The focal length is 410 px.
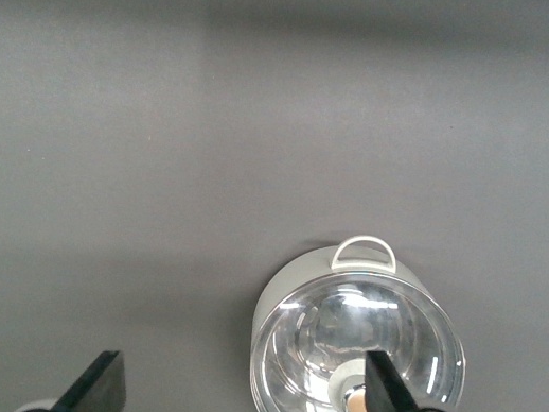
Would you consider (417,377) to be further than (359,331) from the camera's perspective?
No

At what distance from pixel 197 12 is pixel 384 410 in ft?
1.763

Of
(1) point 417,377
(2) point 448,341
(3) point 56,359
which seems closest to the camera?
(2) point 448,341

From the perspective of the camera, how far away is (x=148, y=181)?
565 mm

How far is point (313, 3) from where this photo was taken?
21.08 inches

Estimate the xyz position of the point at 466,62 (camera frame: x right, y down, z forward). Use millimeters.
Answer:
(250, -187, 543)

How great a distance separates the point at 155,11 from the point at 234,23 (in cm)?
10.5

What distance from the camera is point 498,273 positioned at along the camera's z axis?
0.578m

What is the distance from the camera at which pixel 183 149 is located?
1.834 ft

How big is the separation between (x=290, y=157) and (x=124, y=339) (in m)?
0.361

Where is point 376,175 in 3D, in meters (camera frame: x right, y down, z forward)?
(0.138, -0.041, 0.562)

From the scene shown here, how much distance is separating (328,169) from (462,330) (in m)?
0.304

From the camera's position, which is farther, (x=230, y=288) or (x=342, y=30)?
(x=230, y=288)

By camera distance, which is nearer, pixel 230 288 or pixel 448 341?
pixel 448 341

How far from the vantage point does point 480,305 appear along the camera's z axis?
584 mm

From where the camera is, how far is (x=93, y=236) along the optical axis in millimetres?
575

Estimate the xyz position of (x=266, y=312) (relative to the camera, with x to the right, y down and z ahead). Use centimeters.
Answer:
(-0.9, 12.4, 47.4)

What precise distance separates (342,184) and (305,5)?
0.773ft

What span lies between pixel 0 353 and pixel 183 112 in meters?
0.458

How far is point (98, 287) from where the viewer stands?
1.920 feet

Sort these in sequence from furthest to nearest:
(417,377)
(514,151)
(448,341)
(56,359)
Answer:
(56,359)
(514,151)
(417,377)
(448,341)

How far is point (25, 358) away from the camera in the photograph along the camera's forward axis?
600 millimetres

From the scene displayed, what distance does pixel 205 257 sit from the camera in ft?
1.897
